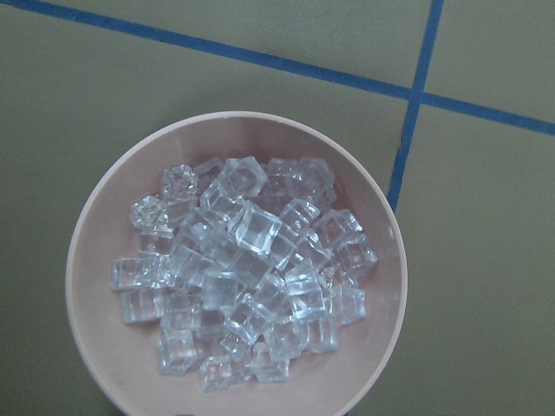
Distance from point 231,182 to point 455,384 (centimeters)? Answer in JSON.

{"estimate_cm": 25.5}

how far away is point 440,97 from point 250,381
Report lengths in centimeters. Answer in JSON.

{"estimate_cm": 27.3}

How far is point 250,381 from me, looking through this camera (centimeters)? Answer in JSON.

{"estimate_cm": 29.1}

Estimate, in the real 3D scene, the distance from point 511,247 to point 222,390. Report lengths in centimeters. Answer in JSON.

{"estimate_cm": 26.2}

